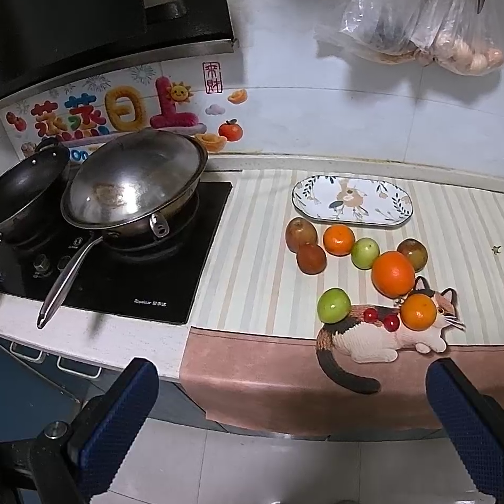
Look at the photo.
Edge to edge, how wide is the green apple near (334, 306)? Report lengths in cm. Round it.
Probably around 6 cm.
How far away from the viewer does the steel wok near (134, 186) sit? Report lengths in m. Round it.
0.52 m or so.
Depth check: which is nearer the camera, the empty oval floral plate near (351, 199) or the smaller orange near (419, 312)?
The nearer one is the smaller orange.
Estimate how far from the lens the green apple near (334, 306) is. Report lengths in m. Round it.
Depth: 0.53 m.
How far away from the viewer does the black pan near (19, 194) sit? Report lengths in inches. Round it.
Roughly 28 in from the viewpoint.
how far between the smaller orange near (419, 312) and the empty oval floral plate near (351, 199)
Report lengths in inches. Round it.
Around 13 in.
